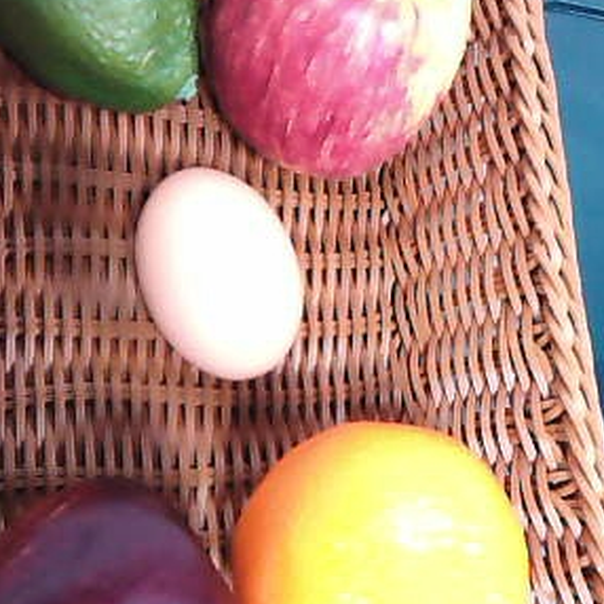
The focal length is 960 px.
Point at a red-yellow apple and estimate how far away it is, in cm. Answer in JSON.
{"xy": [338, 43], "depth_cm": 24.9}
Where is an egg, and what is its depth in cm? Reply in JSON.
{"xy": [216, 271], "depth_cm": 25.1}
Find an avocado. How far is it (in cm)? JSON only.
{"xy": [74, 7], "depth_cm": 24.5}
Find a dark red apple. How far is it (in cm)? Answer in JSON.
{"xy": [87, 600], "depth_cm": 20.2}
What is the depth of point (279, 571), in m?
0.233
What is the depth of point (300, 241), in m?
0.308
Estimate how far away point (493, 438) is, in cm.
28.7
